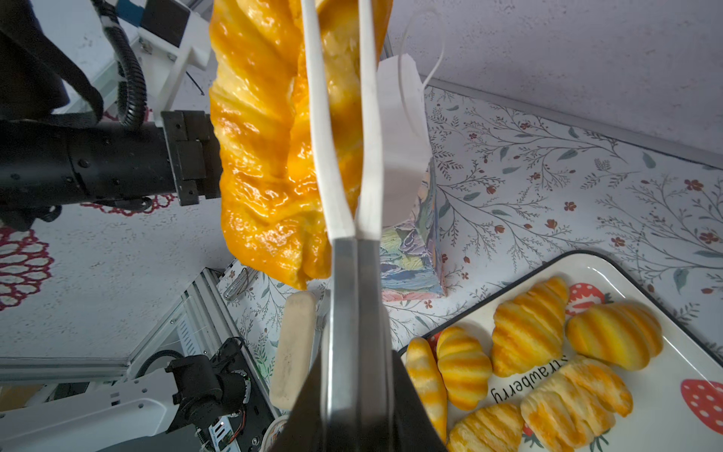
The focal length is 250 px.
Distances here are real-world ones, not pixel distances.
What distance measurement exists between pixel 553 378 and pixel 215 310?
645 millimetres

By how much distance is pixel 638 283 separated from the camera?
0.340 m

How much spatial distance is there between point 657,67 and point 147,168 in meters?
0.642

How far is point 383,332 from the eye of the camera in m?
0.068

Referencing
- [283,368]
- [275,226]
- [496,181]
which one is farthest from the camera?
[496,181]

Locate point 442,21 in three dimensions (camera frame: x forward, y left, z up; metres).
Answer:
(0.530, -0.175, 0.389)

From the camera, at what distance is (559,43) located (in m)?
0.423

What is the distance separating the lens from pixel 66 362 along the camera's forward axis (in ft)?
1.790

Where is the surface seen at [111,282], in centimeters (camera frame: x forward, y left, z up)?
(54.0, 53.0, -12.7)

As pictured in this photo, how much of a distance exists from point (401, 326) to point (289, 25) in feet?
1.358

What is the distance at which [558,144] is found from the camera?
1.495ft

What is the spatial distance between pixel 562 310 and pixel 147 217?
747 mm

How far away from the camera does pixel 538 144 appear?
1.542 ft

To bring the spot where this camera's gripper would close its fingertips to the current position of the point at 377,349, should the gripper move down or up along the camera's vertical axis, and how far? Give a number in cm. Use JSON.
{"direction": "up", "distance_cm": 1.9}

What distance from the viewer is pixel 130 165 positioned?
18.7cm

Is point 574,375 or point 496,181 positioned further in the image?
point 496,181

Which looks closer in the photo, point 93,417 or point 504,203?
point 93,417

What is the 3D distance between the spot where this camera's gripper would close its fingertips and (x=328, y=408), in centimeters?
3.6

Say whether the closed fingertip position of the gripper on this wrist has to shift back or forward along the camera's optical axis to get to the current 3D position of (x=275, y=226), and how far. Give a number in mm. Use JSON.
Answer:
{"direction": "forward", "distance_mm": 42}

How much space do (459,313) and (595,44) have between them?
44.7 cm

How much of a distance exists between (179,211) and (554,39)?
790 mm

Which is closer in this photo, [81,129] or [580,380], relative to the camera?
[81,129]

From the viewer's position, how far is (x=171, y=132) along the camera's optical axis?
18.7 cm

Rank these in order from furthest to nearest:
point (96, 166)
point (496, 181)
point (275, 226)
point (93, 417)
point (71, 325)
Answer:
point (71, 325), point (496, 181), point (93, 417), point (96, 166), point (275, 226)

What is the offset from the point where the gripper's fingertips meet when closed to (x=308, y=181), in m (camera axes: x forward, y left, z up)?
(0.039, 0.026, 0.069)

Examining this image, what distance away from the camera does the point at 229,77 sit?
0.128 metres

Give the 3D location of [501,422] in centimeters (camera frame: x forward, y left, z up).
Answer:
(30.9, -17.4, -23.2)
